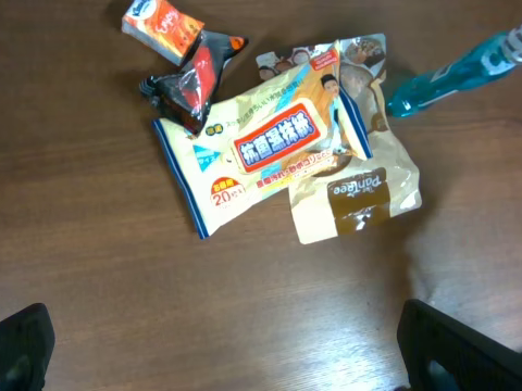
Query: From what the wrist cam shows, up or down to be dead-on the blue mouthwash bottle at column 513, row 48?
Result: Up.
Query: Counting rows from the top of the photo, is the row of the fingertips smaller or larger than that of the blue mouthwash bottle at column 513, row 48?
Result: Larger.
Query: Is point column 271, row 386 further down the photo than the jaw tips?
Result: Yes.
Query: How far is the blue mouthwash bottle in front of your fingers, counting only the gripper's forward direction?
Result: About 0.267 m.
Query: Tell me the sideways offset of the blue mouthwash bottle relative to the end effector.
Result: 0.254 m to the right.
